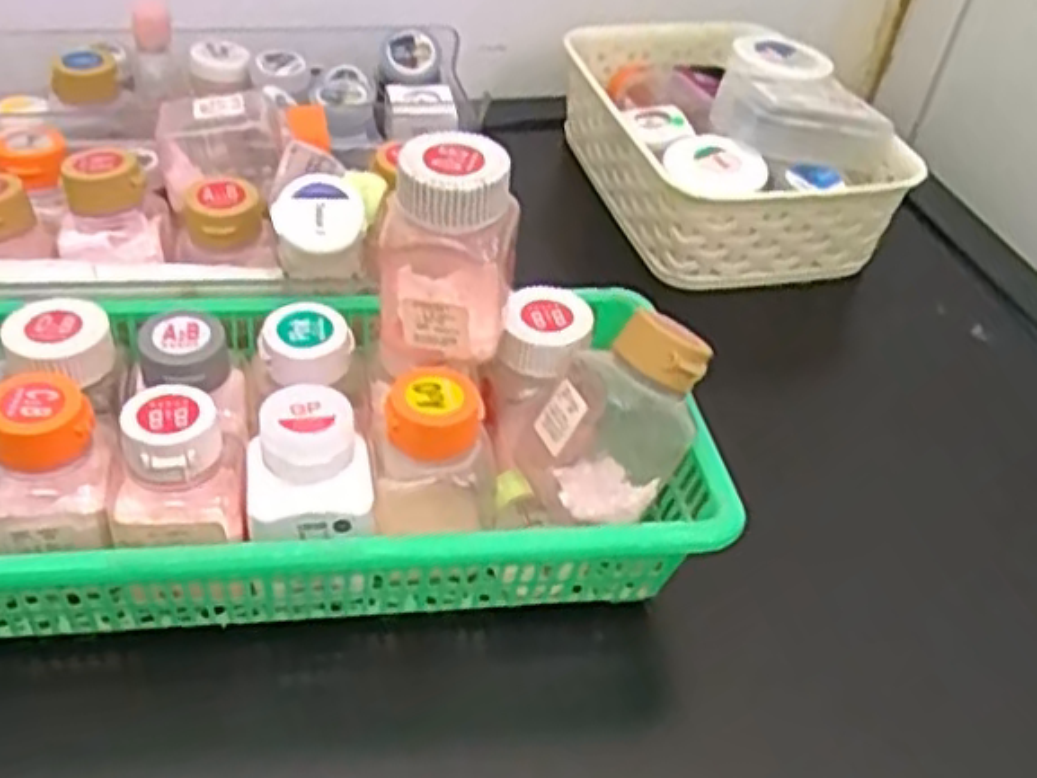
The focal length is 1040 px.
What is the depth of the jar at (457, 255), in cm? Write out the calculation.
Opposite edges: (448, 131), (448, 365)
Real size: about 7.7 cm
Size in pixels = 365 - 131 = 234 px
Distance from the camera = focal length * real size / size in pixels = 1040 * 7.7 / 234 = 34.2 cm
